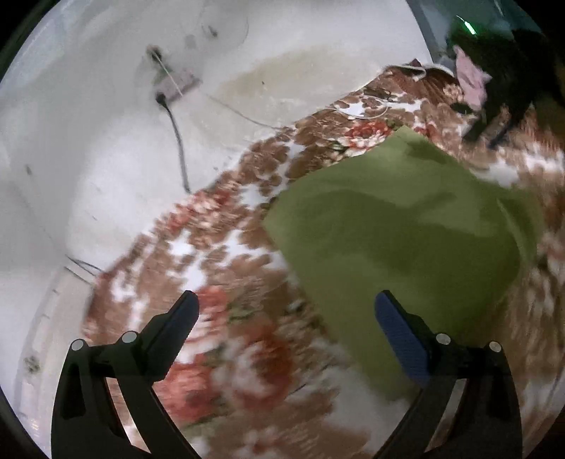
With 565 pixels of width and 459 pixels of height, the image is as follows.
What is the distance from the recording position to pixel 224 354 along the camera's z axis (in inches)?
11.16

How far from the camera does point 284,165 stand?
622 mm

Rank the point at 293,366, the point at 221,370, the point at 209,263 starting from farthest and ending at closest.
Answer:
the point at 209,263 > the point at 221,370 > the point at 293,366

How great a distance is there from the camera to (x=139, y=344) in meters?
0.061

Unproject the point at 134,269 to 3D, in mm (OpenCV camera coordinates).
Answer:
(-540, 130, 624)

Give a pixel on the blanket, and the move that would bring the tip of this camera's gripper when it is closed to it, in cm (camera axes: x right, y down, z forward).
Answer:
(219, 254), offset (-15.6, 1.5, 35.5)

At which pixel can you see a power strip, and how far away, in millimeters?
(175, 83), 515 millimeters

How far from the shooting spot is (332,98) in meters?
0.712

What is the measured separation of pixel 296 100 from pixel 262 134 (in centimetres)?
18.1

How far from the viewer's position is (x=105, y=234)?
70.4cm

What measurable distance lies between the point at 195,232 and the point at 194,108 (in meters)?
0.426

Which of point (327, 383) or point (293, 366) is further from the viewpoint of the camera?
point (293, 366)

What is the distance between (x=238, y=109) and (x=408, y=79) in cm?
71.3

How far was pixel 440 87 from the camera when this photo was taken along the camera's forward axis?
1.824 ft

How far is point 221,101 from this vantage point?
2.047 ft

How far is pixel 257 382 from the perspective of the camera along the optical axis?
230mm

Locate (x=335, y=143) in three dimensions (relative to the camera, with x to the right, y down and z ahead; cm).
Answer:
(14.4, -26.3, 59.4)

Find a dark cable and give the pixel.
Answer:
[182, 158]

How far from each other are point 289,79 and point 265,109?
0.145 meters

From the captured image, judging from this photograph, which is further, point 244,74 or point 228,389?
point 244,74

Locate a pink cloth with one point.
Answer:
(471, 79)
